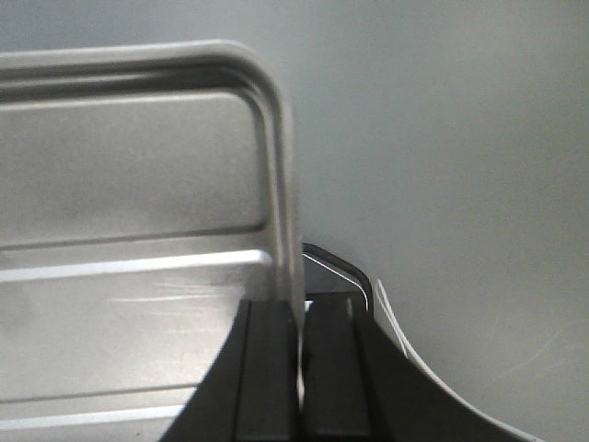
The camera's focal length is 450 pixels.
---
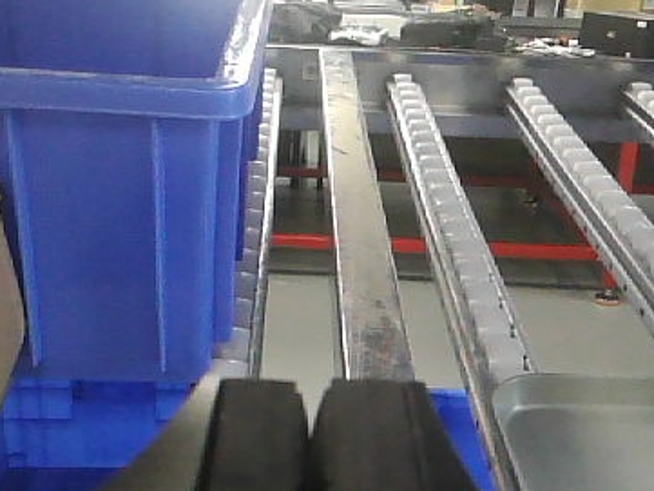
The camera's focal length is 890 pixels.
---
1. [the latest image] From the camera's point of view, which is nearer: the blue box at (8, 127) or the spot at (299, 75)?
the blue box at (8, 127)
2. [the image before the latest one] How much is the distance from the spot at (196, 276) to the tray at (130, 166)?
roughly 3.6 centimetres
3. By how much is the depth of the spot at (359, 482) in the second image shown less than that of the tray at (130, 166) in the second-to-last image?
3.0 centimetres
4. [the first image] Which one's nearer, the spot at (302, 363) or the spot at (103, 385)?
the spot at (302, 363)
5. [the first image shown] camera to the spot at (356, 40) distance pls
roughly 96.3 centimetres
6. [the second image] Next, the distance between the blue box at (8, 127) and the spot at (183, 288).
roughly 11.4 centimetres
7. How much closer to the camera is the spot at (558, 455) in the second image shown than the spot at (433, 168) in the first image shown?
55.5 centimetres
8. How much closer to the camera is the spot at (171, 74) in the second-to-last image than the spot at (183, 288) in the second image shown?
33.0 centimetres
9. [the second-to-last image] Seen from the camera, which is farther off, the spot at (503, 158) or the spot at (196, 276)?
the spot at (503, 158)
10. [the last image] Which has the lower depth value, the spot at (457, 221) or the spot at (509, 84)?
the spot at (457, 221)
